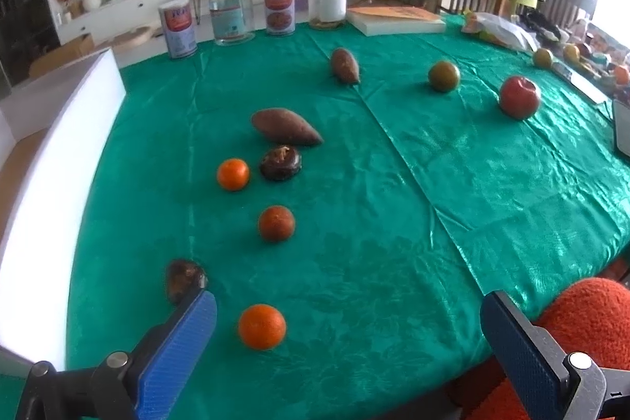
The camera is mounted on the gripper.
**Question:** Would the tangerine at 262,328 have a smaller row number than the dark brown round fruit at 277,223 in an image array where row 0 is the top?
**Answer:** no

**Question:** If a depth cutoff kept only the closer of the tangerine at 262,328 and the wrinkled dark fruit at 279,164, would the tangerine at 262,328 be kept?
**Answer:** yes

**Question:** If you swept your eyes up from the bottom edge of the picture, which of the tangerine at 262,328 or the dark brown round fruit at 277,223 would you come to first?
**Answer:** the tangerine

